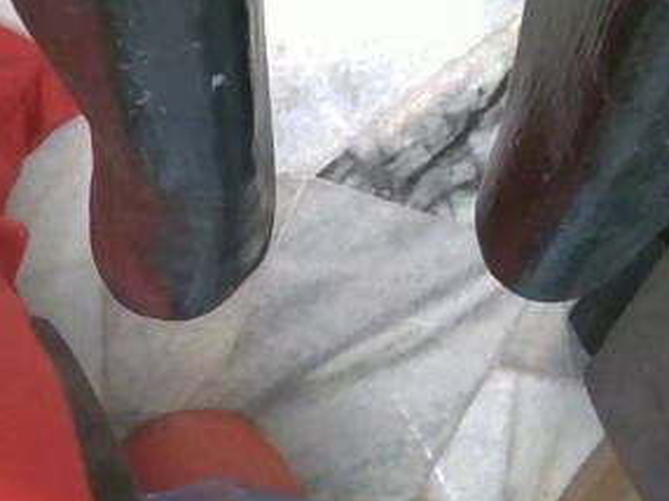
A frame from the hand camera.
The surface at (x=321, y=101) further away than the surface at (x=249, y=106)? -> Yep.
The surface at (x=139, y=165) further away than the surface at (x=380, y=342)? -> Nope.
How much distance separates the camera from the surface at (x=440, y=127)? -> 828 millimeters.
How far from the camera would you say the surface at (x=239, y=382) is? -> 897 millimeters.
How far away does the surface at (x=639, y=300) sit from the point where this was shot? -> 867 millimeters.
